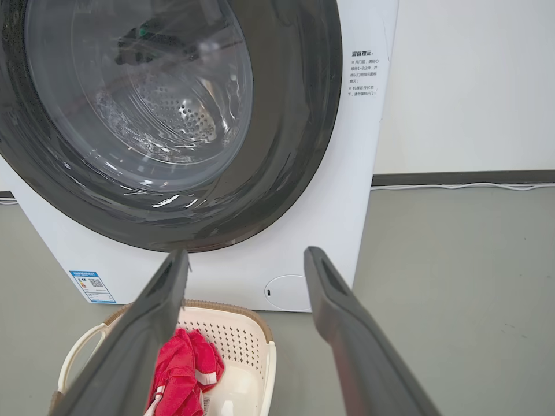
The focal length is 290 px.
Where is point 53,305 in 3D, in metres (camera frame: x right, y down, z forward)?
(-0.602, 0.263, 0.682)

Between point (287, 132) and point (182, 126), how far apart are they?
0.189 m

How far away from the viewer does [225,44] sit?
0.377 meters

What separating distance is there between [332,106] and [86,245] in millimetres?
537

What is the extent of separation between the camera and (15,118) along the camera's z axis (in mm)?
381

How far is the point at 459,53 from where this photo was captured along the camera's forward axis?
0.853 metres

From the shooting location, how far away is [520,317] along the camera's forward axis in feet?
2.074

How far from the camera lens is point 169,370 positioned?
1.442ft

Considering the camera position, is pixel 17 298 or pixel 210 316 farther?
pixel 17 298

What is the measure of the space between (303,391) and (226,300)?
0.241m

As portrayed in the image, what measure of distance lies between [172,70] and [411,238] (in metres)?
0.759

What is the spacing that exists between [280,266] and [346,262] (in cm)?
12.4

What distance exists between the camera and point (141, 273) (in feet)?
1.919

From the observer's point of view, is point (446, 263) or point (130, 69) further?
point (446, 263)

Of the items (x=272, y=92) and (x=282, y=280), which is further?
(x=282, y=280)

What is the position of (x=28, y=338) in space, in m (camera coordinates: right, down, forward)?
(-0.606, 0.316, 0.597)

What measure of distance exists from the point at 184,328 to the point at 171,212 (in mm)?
232

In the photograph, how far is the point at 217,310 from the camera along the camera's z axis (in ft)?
1.620

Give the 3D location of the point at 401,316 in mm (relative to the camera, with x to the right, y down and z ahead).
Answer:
(271, 239, 641)

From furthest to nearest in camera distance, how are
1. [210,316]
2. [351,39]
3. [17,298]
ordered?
[17,298], [210,316], [351,39]

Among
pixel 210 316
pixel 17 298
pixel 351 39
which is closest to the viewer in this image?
pixel 351 39

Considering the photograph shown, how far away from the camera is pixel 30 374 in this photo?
1.704 feet

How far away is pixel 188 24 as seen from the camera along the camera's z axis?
1.221ft
